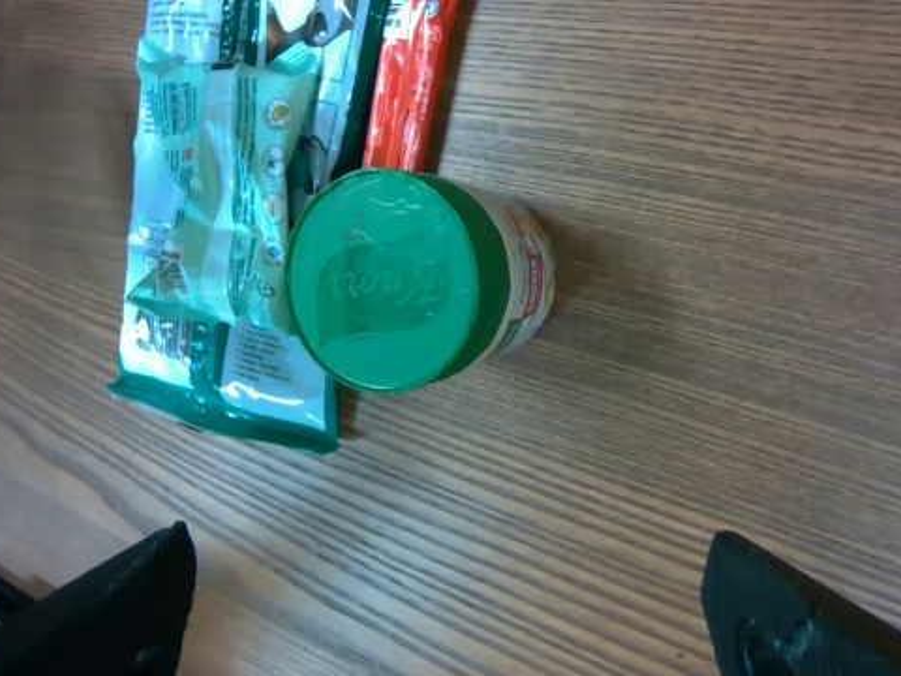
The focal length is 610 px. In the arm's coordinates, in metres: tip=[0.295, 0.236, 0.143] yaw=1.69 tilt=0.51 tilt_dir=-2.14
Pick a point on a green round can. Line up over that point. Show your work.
Green round can: at (419, 252)
Where the gripper would land: (607, 386)
Gap right in the image ≈ -0.040 m
Gap up in the image ≈ 0.049 m
Image right, in the arm's axes = (cos(yaw), sin(yaw)) = (cos(1.69), sin(1.69)) = (-0.119, 0.993)
Image up, in the arm's axes = (-sin(yaw), cos(yaw)) = (-0.993, -0.119)
Move = gap right × image right + gap up × image up = -0.040 × (-0.119, 0.993) + 0.049 × (-0.993, -0.119) = (-0.044, -0.046) m
Target = tip + move = (0.295, 0.236) + (-0.044, -0.046) = (0.251, 0.190) m
Length of the move = √((-0.044)² + (-0.046)²) = 0.064 m
Lined up already (within 0.02 m)? 0.064 ≥ 0.02, so no
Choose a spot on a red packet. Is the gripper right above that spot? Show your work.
Red packet: at (419, 29)
Where the gripper would land: (607, 386)
Gap right in the image ≈ -0.076 m
Gap up in the image ≈ 0.139 m
Image right, in the arm's axes = (cos(yaw), sin(yaw)) = (cos(1.69), sin(1.69)) = (-0.119, 0.993)
Image up, in the arm's axes = (-sin(yaw), cos(yaw)) = (-0.993, -0.119)
Move = gap right × image right + gap up × image up = -0.076 × (-0.119, 0.993) + 0.139 × (-0.993, -0.119) = (-0.129, -0.092) m
Target = tip + move = (0.295, 0.236) + (-0.129, -0.092) = (0.166, 0.144) m
Length of the move = √((-0.129)² + (-0.092)²) = 0.158 m
Lined up (within 0.02 m)? 0.158 ≥ 0.02, so no
